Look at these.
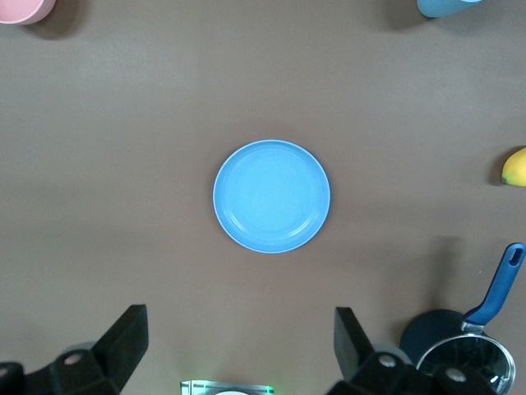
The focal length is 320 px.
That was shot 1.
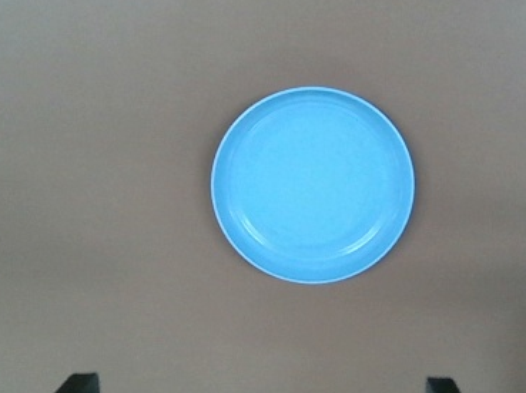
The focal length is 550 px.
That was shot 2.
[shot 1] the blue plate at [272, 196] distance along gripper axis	0.40 m
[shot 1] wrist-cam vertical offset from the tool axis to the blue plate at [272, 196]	0.02 m up
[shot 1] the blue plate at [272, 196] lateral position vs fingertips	0.03 m to the right
